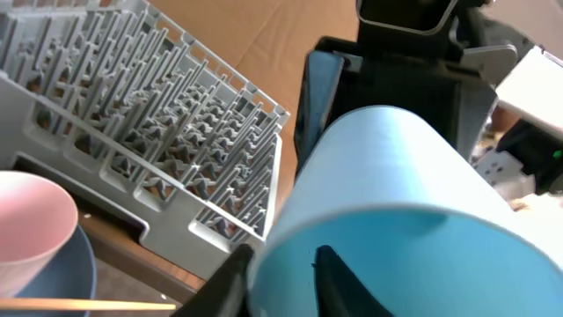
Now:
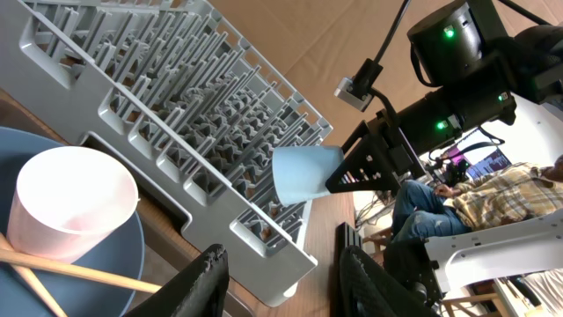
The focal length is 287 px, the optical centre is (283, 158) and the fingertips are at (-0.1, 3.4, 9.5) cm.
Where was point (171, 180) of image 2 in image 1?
[120, 191]
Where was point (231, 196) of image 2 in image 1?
[186, 198]
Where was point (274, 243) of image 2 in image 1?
[239, 237]
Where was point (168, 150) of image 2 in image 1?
[112, 160]
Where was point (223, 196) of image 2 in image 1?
[177, 199]
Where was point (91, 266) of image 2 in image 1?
[37, 294]
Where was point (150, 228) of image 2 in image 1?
[104, 243]
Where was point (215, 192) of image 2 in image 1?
[171, 196]
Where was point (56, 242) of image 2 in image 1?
out of view
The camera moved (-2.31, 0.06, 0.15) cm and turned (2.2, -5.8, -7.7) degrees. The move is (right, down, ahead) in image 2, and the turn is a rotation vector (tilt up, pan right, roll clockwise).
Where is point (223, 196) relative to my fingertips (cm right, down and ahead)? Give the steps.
Match in image 1: (177, 199)
Lens distortion: small
With the camera's turn undone = (177, 199) rotated by (-2.2, 5.8, 7.7) degrees = (203, 196)
Disparity in x = 203 - 223 = -20 px
Pixels from centre = 203 - 283 = -80 px
Depth = (focal length · move right - pixels from centre · move ahead) / disparity = (287 · (-2.31) - (-80) · 0.15) / (-20) = (-662.97 - (-12)) / (-20) = -650.97 / (-20) = 32.5 cm
Right of the camera = (x - centre x) · depth / focal length = (223 - 283) · 32.5 / 287 = -6.8 cm
Down from the camera = (y - centre y) · depth / focal length = (196 - 158) · 32.5 / 287 = 4.3 cm
Offset = (right, down, depth) - fingertips = (-6.8, 4.3, 32.5) - (-0.1, 3.4, 9.5) = (-6.7, 0.9, 23.0) cm
If I closed now, would that point be between the fingertips? no
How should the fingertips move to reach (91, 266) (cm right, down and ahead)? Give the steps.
Match in image 1: (37, 294)
Lens distortion: small
With the camera's turn undone = (37, 294) rotated by (-2.2, 5.8, 7.7) degrees = (65, 266)
Disparity in x = 65 - 91 = -26 px
Pixels from centre = 65 - 283 = -218 px
Depth = (focal length · move right - pixels from centre · move ahead) / disparity = (287 · (-2.31) - (-218) · 0.15) / (-26) = (-662.97 - (-32.7)) / (-26) = -630.27 / (-26) = 24.2 cm
Right of the camera ≈ -16.4 cm
Down from the camera ≈ 9.2 cm
Offset = (right, down, depth) - fingertips = (-16.4, 9.2, 24.2) - (-0.1, 3.4, 9.5) = (-16.3, 5.8, 14.7) cm
If I closed now, would that point be between the fingertips? no
